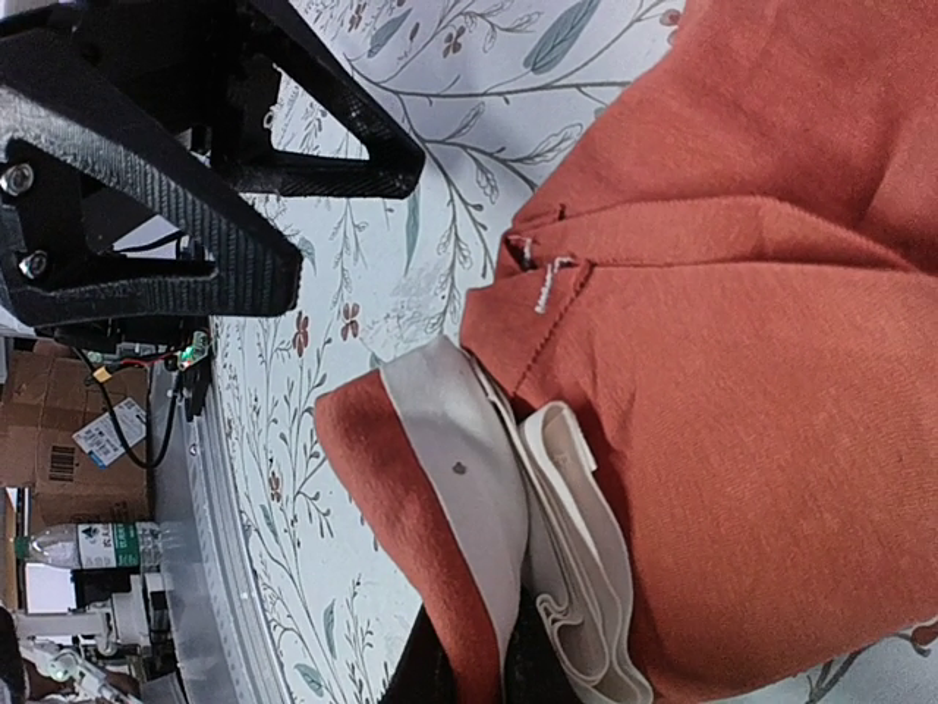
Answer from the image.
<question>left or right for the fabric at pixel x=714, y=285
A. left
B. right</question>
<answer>B</answer>
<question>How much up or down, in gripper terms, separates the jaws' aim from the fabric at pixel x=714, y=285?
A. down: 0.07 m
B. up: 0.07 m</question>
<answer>B</answer>
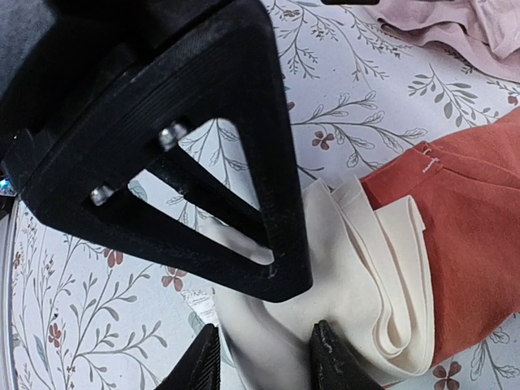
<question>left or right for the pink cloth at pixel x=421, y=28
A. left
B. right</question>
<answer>B</answer>
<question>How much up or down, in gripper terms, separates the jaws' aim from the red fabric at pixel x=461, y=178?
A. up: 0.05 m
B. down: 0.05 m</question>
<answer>A</answer>
